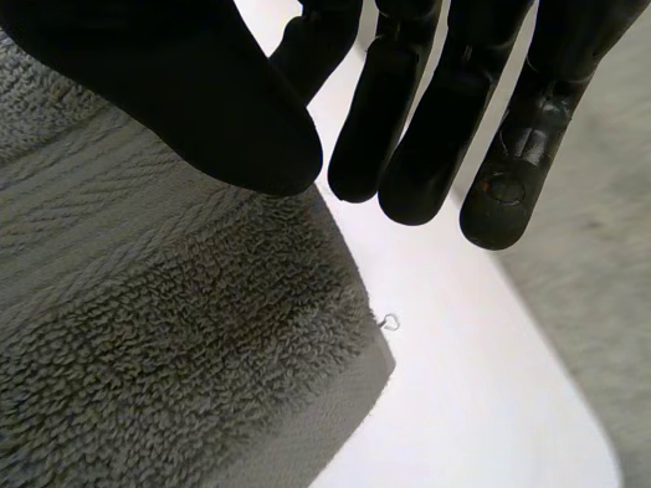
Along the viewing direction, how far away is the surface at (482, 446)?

33.0 cm

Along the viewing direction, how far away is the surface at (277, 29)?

43.1 cm

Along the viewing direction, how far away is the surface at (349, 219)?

35.9 cm

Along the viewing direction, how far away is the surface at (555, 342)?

54.5 cm

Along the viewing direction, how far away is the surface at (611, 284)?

50.3 cm

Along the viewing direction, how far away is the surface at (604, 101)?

46.7 cm

